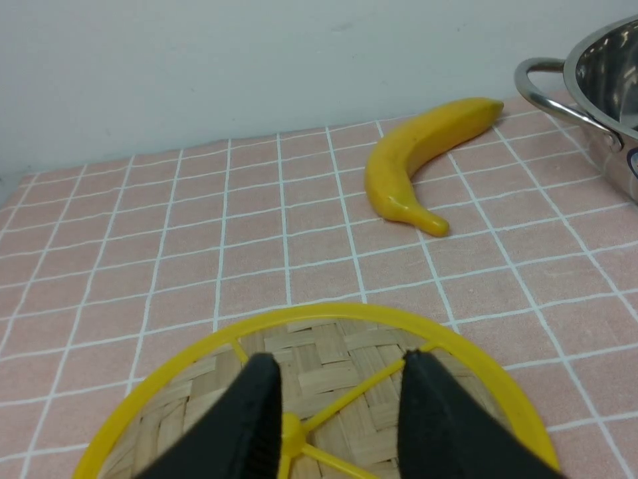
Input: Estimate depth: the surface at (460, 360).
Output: roughly 11.7 inches
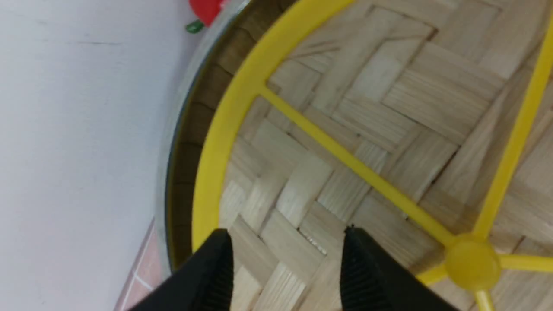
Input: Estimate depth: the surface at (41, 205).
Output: roughly 8.9 inches
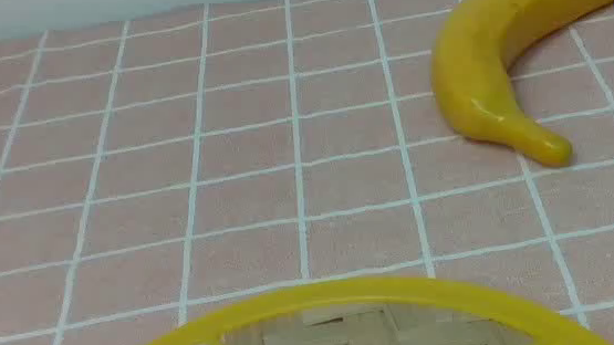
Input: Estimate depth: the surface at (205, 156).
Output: roughly 17.9 inches
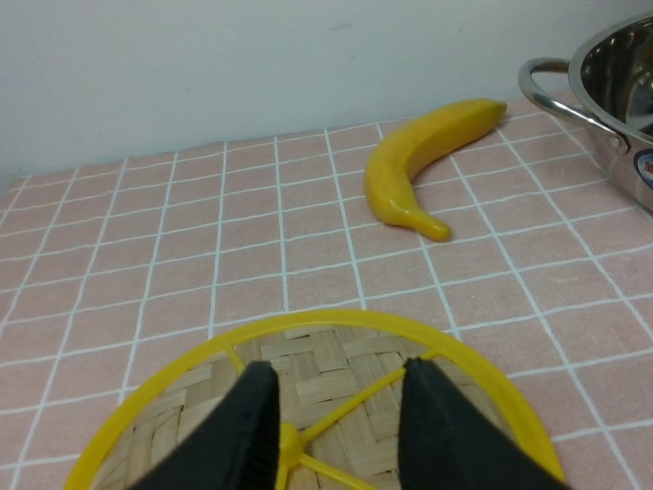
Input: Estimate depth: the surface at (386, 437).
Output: roughly 10.1 inches
